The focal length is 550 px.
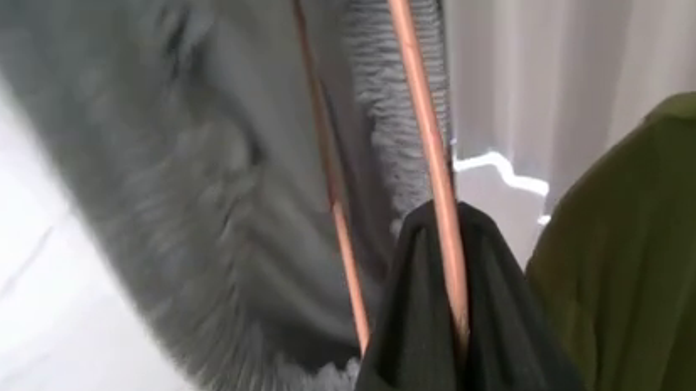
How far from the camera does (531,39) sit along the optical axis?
4.361 feet

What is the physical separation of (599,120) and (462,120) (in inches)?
18.37

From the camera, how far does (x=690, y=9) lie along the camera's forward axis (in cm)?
99.5

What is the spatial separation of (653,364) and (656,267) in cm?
10.8

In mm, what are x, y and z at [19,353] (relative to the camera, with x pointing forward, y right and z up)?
(1549, -904, -437)

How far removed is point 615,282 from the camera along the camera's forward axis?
377mm

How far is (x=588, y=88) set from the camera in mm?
1272

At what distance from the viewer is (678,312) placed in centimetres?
39.9

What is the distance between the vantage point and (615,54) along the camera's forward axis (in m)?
1.20

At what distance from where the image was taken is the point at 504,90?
1.54m

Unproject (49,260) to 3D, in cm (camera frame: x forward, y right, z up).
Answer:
(183.2, -96.2, -21.3)

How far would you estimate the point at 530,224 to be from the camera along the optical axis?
1542 millimetres

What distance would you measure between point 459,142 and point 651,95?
0.67 meters

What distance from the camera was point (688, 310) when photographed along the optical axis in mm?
418

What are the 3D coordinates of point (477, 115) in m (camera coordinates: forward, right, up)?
(1.675, 0.400, 0.246)
